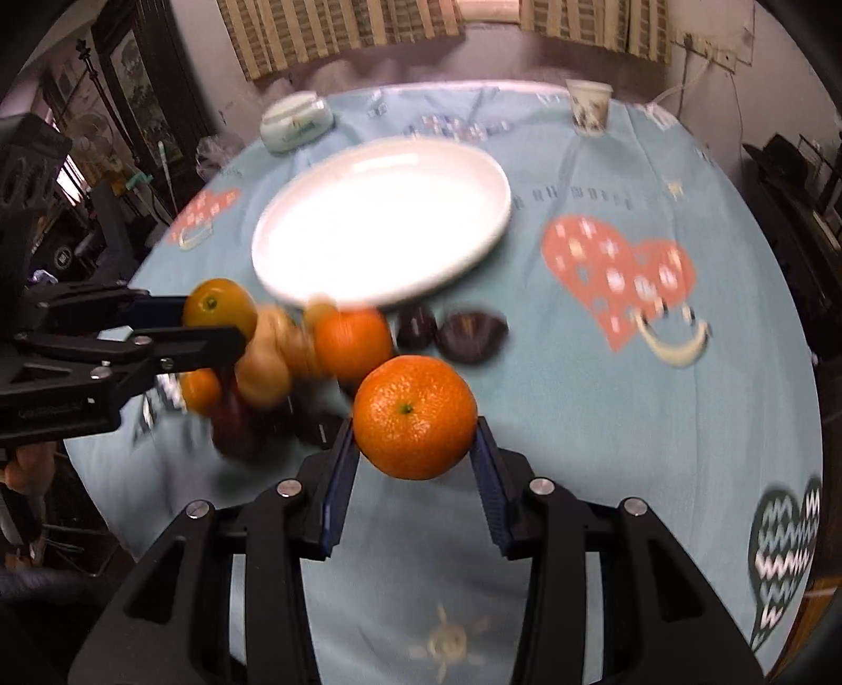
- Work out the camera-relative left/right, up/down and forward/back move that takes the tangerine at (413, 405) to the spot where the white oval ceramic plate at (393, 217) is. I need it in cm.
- Left: 2.2 centimeters, up: 14.3 centimeters, forward: 20.0 centimeters
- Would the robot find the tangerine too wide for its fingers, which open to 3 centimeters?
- Yes
